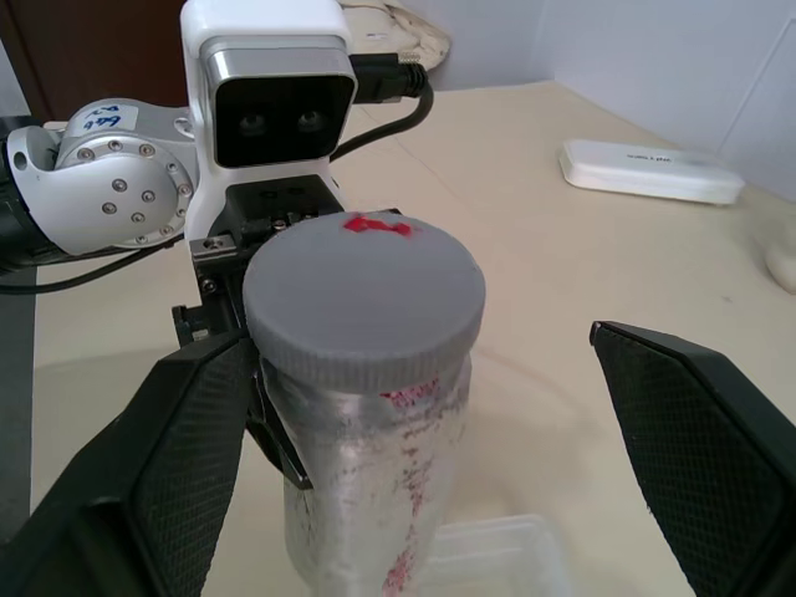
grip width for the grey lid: 0.047m.
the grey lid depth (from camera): 0.094m.
